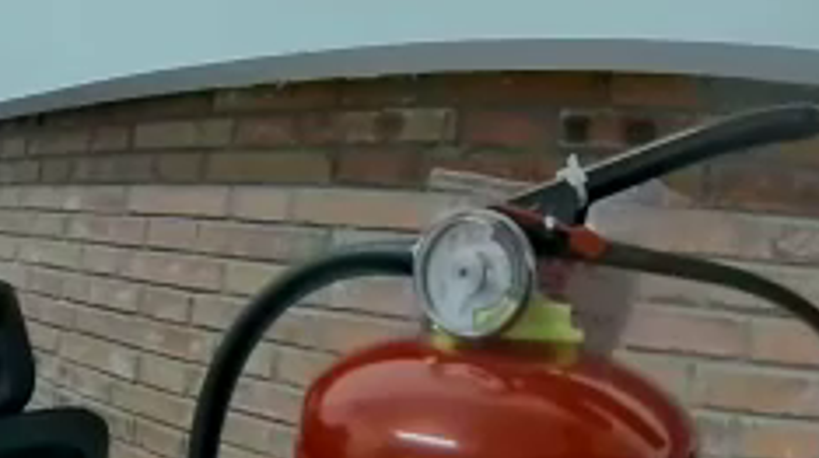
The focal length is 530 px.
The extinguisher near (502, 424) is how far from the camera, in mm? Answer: about 124mm
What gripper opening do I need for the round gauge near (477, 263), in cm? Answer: about 3.5cm
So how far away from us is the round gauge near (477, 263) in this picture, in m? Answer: about 0.148m
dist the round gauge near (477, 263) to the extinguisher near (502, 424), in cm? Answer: about 4.6cm
